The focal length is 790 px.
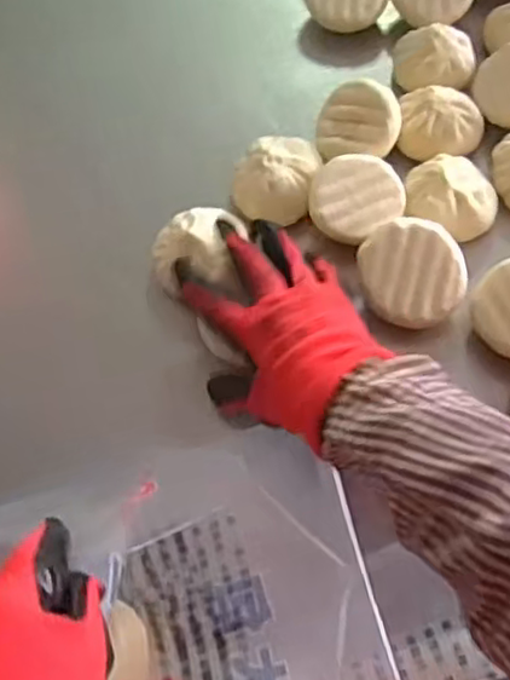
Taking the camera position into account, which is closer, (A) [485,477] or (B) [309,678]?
(A) [485,477]

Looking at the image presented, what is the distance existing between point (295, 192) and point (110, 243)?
16.7 centimetres

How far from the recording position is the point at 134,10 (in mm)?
757

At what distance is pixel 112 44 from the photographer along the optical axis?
0.741 metres

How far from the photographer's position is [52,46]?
74.1 centimetres

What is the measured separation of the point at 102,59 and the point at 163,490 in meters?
0.426

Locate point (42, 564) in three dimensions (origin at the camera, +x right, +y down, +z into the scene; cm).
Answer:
(-9.2, 9.6, 37.1)

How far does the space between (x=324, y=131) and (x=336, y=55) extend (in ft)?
0.380

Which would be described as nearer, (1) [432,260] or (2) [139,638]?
(2) [139,638]

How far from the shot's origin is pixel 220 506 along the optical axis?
22.44 inches

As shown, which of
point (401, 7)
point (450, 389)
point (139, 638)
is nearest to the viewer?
point (450, 389)

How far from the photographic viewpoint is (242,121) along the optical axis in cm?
69.5

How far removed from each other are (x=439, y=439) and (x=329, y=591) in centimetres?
17.0

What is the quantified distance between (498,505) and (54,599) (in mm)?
201

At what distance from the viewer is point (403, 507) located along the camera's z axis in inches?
16.53

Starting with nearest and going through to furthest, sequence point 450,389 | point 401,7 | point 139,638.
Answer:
point 450,389 < point 139,638 < point 401,7

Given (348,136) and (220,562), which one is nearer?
(220,562)

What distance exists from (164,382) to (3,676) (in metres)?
0.308

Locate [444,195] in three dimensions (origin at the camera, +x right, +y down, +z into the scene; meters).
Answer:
(0.150, -0.114, 0.604)

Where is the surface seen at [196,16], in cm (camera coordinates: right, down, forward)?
(-5.9, -32.1, 75.0)

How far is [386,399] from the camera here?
1.472ft

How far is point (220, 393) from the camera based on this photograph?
1.924 feet

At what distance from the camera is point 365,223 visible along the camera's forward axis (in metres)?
0.604
